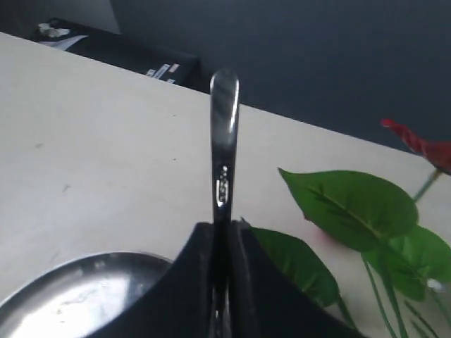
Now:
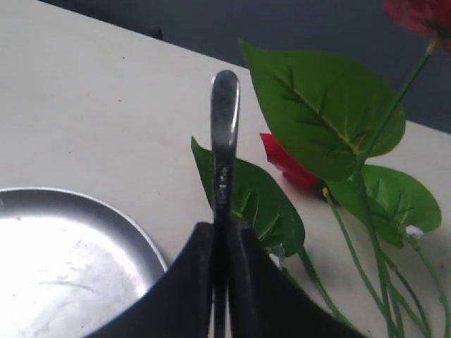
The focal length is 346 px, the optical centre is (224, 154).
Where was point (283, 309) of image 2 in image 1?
on the gripper
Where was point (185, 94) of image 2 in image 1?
hidden
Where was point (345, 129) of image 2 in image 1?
[368, 219]
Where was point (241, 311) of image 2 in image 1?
on the gripper
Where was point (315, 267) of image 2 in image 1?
[349, 311]
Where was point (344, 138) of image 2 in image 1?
[367, 225]
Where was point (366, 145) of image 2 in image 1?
[386, 230]
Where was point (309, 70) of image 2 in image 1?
[335, 182]
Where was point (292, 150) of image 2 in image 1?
[325, 229]
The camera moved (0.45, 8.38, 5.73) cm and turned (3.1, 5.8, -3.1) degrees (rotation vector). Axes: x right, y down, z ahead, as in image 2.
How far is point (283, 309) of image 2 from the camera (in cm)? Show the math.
Match in image 1: it moves with the camera, so can't triangulate
Depth ≈ 6.9 cm
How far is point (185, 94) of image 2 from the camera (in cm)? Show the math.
Match in image 1: hidden, so can't triangulate
Depth ≈ 41.8 cm
